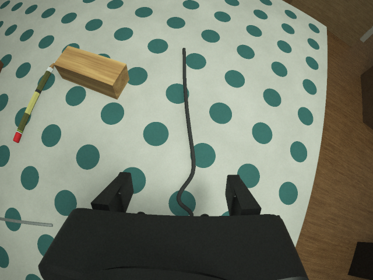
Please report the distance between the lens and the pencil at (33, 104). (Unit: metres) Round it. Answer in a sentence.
The pencil at (33, 104) has a depth from the camera of 0.21 m.
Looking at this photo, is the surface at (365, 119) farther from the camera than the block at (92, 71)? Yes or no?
yes
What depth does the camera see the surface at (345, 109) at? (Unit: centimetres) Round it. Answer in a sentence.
The camera sees the surface at (345, 109) at a depth of 123 cm.
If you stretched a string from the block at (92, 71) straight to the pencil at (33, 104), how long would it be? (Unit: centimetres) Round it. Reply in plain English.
Straight-line distance, the block at (92, 71) to the pencil at (33, 104): 9 cm.
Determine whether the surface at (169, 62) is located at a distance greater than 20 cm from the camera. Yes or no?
yes
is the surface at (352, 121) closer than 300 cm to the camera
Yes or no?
yes
